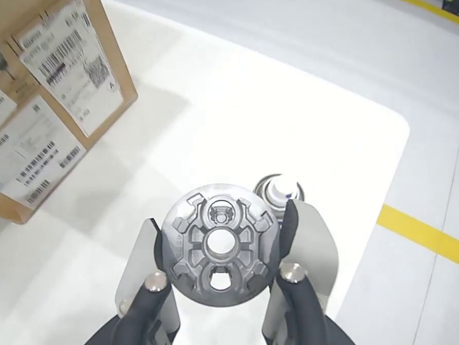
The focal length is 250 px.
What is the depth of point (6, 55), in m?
0.18
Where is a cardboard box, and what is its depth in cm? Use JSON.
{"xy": [21, 77], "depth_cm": 19.8}
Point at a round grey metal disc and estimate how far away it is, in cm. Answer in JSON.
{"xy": [228, 275], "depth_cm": 10.9}
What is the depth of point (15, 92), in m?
0.20
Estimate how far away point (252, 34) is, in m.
1.29
